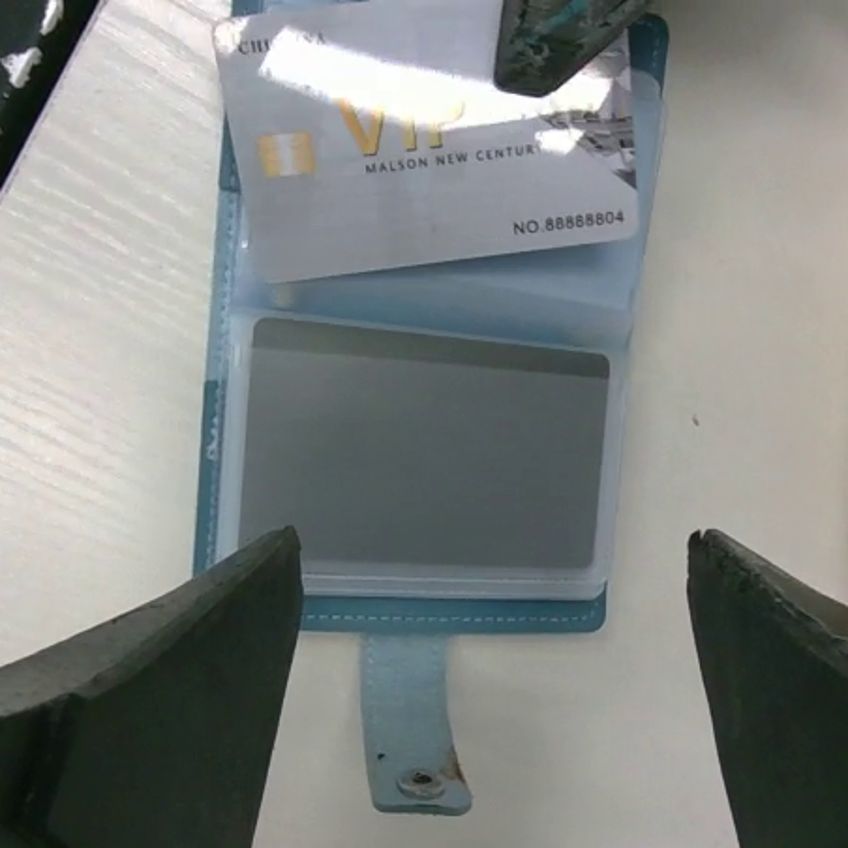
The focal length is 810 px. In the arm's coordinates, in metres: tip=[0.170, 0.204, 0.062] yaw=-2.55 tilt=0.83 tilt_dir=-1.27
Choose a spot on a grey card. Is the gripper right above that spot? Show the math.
Grey card: at (423, 441)
Where the gripper would land: (436, 505)
Error right in the image ≈ -0.003 m
Error up in the image ≈ 0.015 m
Image right, in the arm's axes = (cos(yaw), sin(yaw)) = (cos(-2.55), sin(-2.55)) = (-0.830, -0.558)
Image up, in the arm's axes = (-sin(yaw), cos(yaw)) = (0.558, -0.830)
Move = error right · image right + error up · image up = -0.003 · (-0.830, -0.558) + 0.015 · (0.558, -0.830) = (0.011, -0.011) m
Goal = tip + move = (0.170, 0.204) + (0.011, -0.011) = (0.181, 0.193) m
Length of the move = √(0.011² + (-0.011)²) = 0.016 m
Lined up (within 0.02 m)? 0.016 < 0.02, so yes
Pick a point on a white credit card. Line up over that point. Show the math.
White credit card: at (432, 141)
Where the gripper would land: (436, 505)
Error right in the image ≈ -0.001 m
Error up in the image ≈ 0.083 m
Image right, in the arm's axes = (cos(yaw), sin(yaw)) = (cos(-2.55), sin(-2.55)) = (-0.830, -0.558)
Image up, in the arm's axes = (-sin(yaw), cos(yaw)) = (0.558, -0.830)
Move = error right · image right + error up · image up = -0.001 · (-0.830, -0.558) + 0.083 · (0.558, -0.830) = (0.047, -0.068) m
Goal = tip + move = (0.170, 0.204) + (0.047, -0.068) = (0.217, 0.136) m
Length of the move = √(0.047² + (-0.068)²) = 0.083 m
Lined up before moving (within 0.02 m)? 0.083 ≥ 0.02, so no
